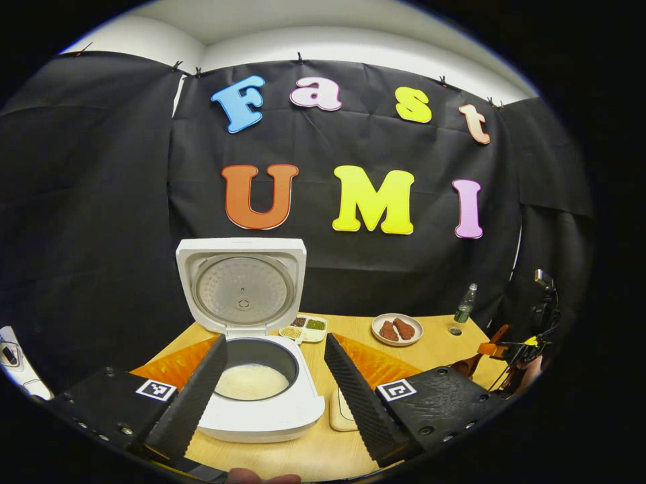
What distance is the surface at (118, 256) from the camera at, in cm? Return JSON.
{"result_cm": 50.6}
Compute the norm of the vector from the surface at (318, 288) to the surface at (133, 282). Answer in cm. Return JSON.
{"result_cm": 75.5}
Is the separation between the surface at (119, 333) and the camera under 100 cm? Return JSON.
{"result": true}
